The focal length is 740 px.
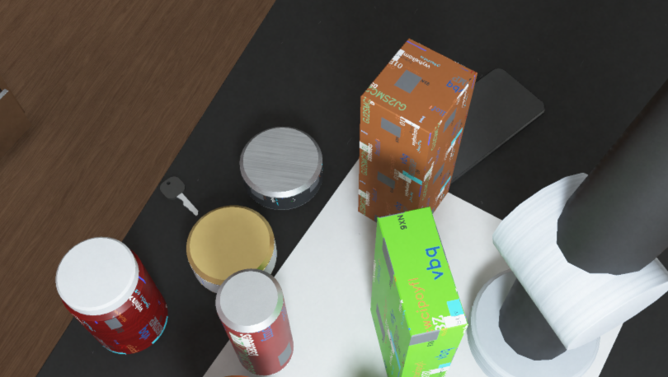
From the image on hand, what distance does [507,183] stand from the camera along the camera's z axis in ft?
2.543

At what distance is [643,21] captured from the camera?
2.880 feet

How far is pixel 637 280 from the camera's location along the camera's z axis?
485mm

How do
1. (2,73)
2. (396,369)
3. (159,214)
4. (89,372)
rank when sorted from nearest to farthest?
(396,369) < (89,372) < (159,214) < (2,73)

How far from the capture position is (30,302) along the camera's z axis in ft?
5.110

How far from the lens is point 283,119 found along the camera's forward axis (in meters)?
0.819

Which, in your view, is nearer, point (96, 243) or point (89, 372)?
point (96, 243)

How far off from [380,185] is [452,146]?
0.245ft

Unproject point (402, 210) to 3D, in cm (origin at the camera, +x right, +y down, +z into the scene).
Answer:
(6.4, 2.1, 69.5)

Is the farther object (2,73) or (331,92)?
(2,73)

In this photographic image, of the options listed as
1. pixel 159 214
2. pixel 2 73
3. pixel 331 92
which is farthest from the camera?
pixel 2 73

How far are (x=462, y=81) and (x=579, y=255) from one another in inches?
6.84

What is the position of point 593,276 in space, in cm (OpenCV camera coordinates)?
(17.2, 5.8, 49.1)

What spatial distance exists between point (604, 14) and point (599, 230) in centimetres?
50.4

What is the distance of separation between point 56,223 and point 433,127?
129.1 cm

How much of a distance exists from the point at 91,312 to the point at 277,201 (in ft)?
0.725

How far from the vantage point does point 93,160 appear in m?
1.726

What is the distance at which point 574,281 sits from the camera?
0.496 metres

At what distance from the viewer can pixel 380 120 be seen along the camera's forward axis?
0.594 metres

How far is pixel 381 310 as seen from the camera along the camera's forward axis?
0.622m

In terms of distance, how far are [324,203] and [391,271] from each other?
0.841 ft

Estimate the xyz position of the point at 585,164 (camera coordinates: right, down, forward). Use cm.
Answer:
(26.7, -2.6, 78.5)

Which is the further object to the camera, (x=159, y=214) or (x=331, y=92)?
(x=331, y=92)
